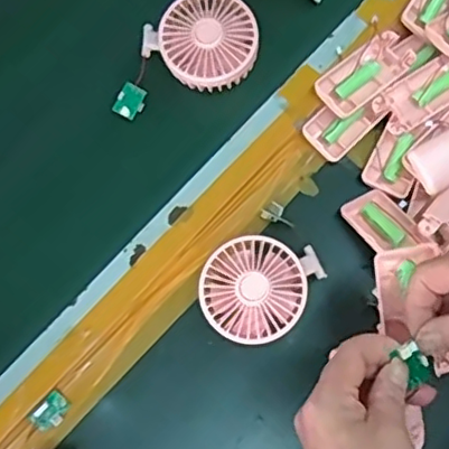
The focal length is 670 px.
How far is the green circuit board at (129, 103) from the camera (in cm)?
61.5
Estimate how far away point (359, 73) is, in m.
0.601
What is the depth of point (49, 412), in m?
0.548
